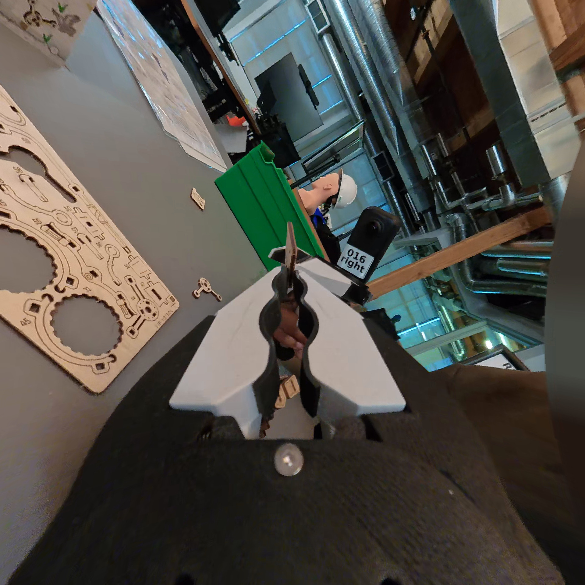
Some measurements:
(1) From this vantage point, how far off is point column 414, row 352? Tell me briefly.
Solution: Roughly 3697 mm.
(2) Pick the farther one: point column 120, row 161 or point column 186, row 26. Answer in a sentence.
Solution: The farther one is point column 186, row 26.
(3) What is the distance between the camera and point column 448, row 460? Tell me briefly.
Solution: Somewhere near 54 mm.
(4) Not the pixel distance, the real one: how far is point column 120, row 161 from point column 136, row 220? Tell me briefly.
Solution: Somewhere around 61 mm.
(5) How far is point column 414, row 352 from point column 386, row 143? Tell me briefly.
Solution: Straight line: 4047 mm.
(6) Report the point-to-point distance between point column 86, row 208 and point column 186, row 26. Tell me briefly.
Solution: ~2442 mm
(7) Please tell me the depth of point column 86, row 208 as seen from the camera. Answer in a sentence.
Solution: Its depth is about 154 mm.
